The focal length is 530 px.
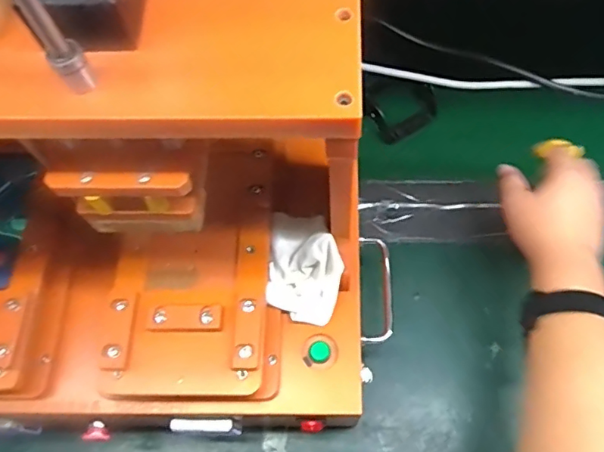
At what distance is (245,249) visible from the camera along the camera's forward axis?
0.423 meters

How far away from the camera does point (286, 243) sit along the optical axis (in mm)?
434

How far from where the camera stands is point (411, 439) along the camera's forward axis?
496 millimetres

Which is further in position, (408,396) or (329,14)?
(408,396)

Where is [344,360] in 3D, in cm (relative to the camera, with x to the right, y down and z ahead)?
(3.4, 10.8, 41.2)

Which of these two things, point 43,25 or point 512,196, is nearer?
point 43,25

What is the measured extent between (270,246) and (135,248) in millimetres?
108

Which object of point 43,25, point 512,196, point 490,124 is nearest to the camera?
point 43,25

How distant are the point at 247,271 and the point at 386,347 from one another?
0.200 m

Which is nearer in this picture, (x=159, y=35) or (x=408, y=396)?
(x=159, y=35)

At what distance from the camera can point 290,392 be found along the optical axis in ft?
1.343

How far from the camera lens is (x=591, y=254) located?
433 mm

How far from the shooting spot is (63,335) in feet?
1.413

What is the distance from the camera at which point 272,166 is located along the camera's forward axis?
0.458 metres

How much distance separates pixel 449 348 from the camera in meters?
0.529

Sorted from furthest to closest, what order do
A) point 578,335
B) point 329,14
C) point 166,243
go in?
point 166,243 > point 578,335 > point 329,14

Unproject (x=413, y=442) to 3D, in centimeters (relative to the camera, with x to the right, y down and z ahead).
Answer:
(10.8, 21.0, 49.4)

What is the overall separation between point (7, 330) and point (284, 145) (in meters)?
0.267

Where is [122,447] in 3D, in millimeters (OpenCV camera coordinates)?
(-173, 216, 512)

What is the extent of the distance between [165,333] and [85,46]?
0.216 m

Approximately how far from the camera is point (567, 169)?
47.0 cm

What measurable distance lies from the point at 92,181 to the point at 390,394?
0.366m
